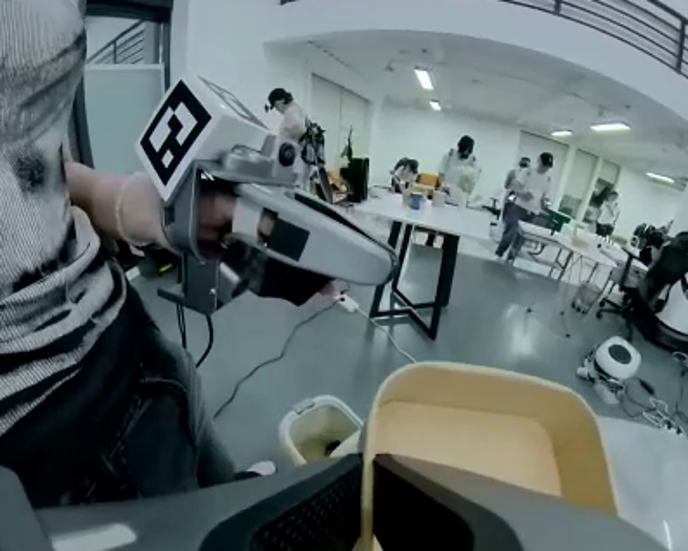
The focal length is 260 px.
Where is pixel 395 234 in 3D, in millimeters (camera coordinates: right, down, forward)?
(291, -236, 1488)

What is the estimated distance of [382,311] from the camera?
176.0 cm

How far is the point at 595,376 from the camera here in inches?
45.23

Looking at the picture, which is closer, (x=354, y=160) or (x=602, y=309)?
(x=602, y=309)

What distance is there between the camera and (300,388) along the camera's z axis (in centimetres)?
122.5

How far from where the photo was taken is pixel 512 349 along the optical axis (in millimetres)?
1493

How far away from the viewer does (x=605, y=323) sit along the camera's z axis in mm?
1775

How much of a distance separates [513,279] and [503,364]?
147.2cm

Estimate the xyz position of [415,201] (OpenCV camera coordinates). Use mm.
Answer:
(398, -431, 1482)

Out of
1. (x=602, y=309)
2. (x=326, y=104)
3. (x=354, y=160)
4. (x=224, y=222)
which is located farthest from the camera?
(x=354, y=160)

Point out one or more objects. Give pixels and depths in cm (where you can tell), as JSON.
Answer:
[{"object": "tan container", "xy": [491, 430]}, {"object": "trash bin", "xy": [316, 427], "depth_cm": 73.6}]

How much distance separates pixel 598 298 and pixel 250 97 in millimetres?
4546

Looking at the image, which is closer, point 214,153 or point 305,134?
point 214,153

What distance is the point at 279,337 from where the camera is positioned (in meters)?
1.574

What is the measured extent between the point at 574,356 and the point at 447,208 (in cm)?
139.6

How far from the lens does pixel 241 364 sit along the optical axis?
1358mm

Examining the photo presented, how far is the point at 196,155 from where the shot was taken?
156 mm

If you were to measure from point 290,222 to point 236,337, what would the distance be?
5.226ft
